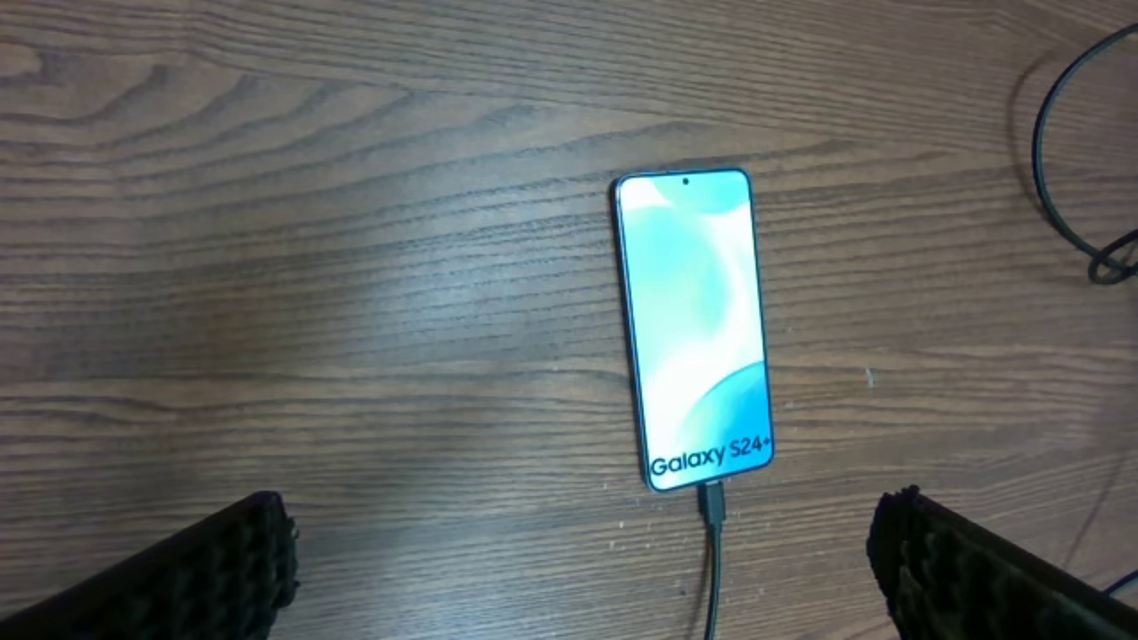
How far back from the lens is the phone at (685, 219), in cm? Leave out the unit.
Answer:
28.2
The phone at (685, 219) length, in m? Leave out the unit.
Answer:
0.154
